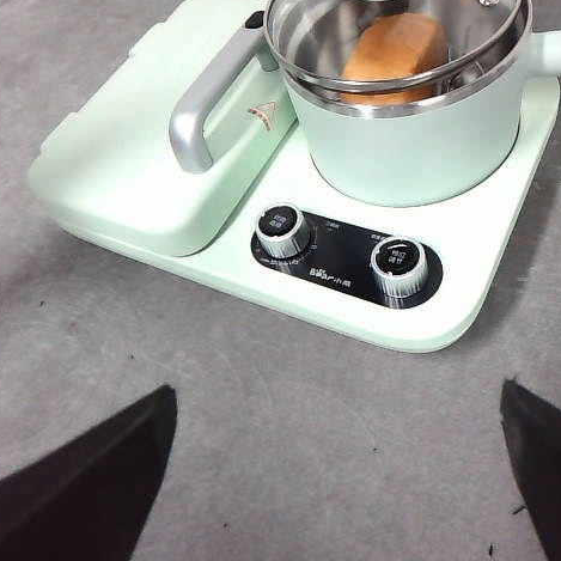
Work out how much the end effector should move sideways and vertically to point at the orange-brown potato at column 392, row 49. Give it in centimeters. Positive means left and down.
(-3.3, -7.9)
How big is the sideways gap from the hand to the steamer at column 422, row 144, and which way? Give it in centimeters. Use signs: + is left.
-5.0
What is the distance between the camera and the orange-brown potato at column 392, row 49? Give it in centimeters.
32.1
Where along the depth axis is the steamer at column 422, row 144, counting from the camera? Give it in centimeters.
31.6
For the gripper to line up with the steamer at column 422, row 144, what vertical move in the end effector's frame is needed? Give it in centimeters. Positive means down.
-2.8
